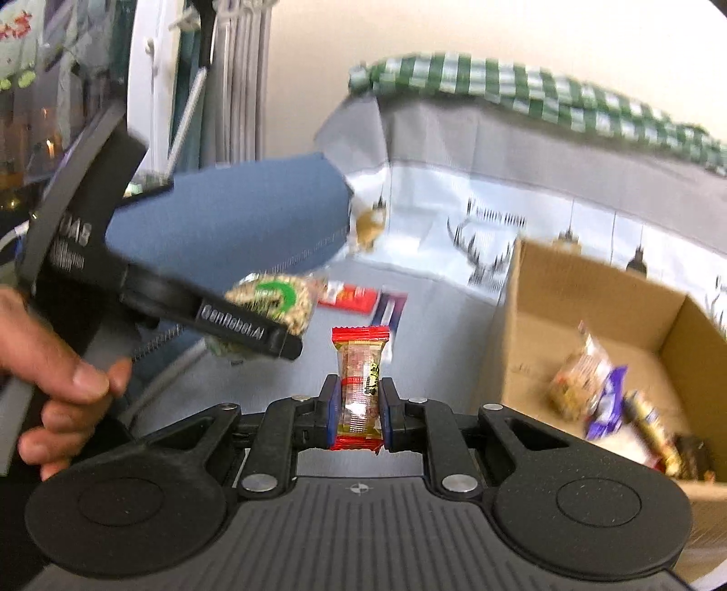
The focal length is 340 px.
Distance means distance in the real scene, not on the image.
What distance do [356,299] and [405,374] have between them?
0.496ft

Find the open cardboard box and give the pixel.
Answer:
[586,291]

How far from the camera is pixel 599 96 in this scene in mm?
483

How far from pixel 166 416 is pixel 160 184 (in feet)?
0.81

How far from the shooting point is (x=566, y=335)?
39.8 centimetres

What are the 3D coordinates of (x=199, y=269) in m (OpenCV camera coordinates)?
(-0.169, -0.037, 0.325)

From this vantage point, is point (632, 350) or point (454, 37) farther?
point (454, 37)

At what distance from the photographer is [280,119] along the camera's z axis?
956mm

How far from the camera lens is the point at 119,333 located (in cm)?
15.4

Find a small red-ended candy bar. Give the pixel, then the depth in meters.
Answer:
(360, 387), 0.141 meters

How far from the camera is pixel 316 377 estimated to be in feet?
1.12

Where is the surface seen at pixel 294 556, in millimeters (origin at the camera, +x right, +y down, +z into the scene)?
(-10, 37, 39)

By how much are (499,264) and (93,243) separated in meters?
0.64

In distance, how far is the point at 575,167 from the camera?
541 millimetres

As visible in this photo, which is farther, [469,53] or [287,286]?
[469,53]

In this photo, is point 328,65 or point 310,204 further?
point 328,65

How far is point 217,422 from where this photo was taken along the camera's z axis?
7.9 cm

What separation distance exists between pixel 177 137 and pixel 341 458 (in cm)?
77.0

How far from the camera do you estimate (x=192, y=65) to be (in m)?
0.63
